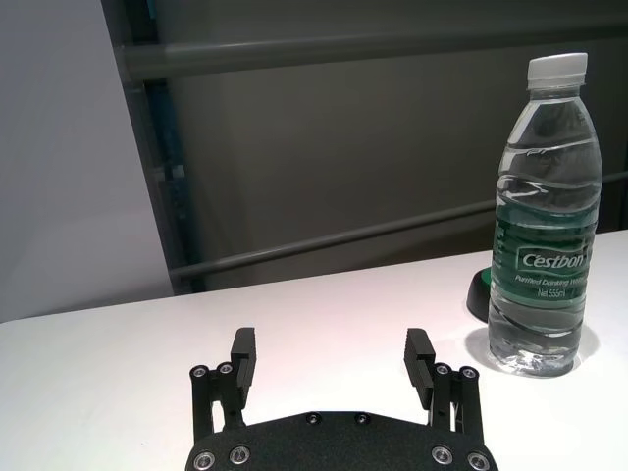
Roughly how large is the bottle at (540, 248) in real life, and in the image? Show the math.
Real size ≈ 22.6 cm
Opposite edges: (526, 373), (564, 54)
Size in the image = √((564 - 526)² + (373 - 54)²) = 321 px
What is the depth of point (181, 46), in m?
0.548
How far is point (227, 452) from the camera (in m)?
0.095
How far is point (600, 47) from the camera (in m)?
0.963
